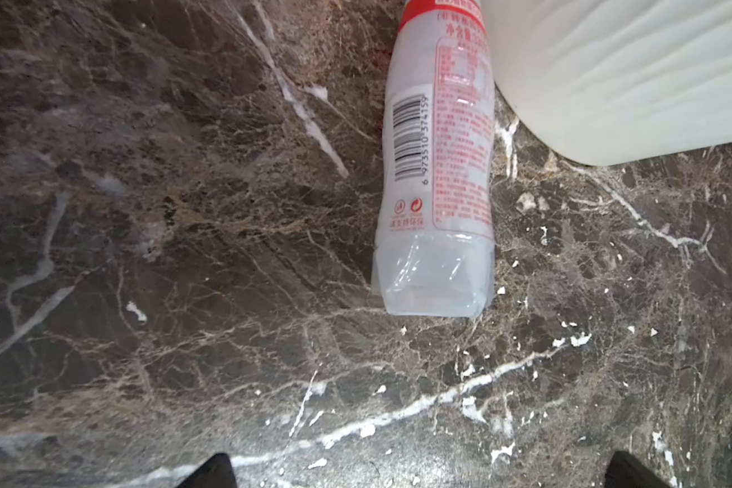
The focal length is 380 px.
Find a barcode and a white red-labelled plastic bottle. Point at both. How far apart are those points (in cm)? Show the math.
Barcode: pixel (411, 108), depth ≈ 16.6 cm
White red-labelled plastic bottle: pixel (433, 270), depth ≈ 15.4 cm
Offset across the image ≈ 6.7 cm
Depth offset = 16.6 - 15.4 = 1.2 cm
Total distance = √(offset across the image² + depth offset²) = √(6.7² + 1.2²) = 6.8 cm
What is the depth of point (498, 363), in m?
0.237
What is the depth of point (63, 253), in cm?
14.6
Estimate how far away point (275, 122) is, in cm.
18.3
